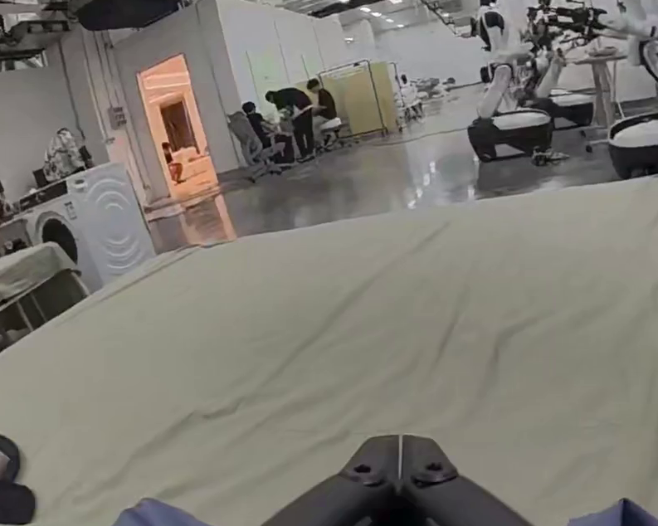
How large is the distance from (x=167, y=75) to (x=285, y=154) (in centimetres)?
265.5

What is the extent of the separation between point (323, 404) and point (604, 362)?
296 millimetres

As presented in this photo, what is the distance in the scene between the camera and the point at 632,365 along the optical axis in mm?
382

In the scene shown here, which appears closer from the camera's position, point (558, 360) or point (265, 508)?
point (265, 508)

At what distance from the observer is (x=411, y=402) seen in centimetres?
45.3

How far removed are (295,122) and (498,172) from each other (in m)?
4.088

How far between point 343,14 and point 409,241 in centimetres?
771.1

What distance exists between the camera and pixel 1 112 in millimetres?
5994

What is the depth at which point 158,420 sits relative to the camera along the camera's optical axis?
21.57 inches

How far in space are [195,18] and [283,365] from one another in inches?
296.16

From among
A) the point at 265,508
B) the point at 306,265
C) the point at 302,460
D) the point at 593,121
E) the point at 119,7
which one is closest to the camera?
the point at 265,508

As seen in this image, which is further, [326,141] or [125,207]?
[326,141]

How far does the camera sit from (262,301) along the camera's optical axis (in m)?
0.847

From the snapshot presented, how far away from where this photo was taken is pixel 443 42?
6.917 m

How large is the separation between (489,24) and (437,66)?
401.9cm

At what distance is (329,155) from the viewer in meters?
6.898

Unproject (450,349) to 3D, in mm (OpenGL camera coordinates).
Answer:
(138, -101, -525)

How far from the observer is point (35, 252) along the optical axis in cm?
193.1

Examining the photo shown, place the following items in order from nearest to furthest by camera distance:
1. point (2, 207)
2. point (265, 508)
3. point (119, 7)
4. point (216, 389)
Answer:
point (265, 508)
point (216, 389)
point (2, 207)
point (119, 7)

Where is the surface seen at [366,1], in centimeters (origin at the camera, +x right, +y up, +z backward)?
(51.1, 440.5, -713.4)

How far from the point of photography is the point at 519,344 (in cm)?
48.4

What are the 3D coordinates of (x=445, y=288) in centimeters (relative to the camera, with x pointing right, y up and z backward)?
(17.2, -3.8, -67.9)

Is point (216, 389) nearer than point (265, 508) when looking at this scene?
No
